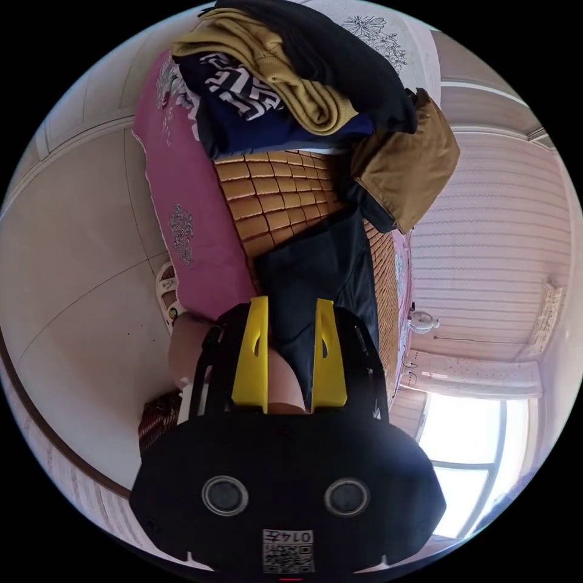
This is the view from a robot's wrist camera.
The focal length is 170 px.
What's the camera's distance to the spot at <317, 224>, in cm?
Around 28.6 centimeters
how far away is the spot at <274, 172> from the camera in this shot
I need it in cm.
Around 21.0 centimeters
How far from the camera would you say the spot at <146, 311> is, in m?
Around 0.485 meters
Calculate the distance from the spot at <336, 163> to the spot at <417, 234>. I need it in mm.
Around 1906 millimeters
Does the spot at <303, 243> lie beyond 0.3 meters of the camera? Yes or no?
No
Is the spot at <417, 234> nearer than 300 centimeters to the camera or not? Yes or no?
Yes
